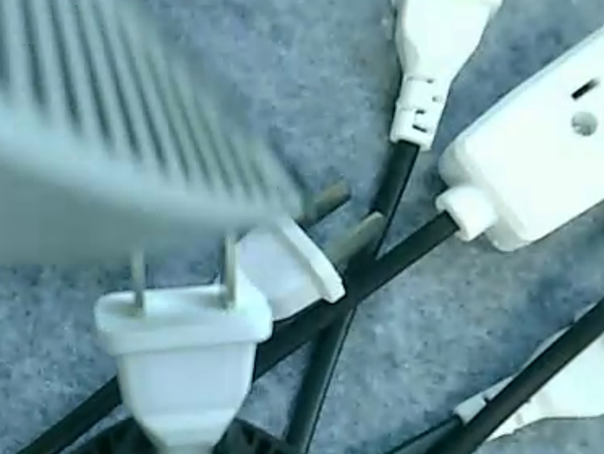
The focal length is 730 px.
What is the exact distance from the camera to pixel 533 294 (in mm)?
173

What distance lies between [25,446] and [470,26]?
133mm

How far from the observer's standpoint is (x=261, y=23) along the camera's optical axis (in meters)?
0.175

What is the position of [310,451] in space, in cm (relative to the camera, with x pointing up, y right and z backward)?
(-4.9, 0.2, -15.6)

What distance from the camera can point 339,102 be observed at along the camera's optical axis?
17.3cm

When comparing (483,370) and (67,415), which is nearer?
(67,415)

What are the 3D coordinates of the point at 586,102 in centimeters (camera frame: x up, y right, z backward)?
(2.6, 6.0, -16.3)

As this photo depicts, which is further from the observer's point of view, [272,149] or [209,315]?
[272,149]

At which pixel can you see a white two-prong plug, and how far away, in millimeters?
[180, 347], 100 millimeters

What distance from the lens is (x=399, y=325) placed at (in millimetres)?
166

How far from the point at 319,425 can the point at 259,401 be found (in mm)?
14

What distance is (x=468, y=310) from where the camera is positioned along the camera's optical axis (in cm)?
17.0

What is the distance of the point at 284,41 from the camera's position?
0.175 meters

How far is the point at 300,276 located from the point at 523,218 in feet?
0.158

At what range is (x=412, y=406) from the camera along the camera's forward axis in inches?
6.37

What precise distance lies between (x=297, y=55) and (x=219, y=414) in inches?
3.81

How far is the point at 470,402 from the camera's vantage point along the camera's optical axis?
16.1 cm

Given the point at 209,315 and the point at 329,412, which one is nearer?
the point at 209,315
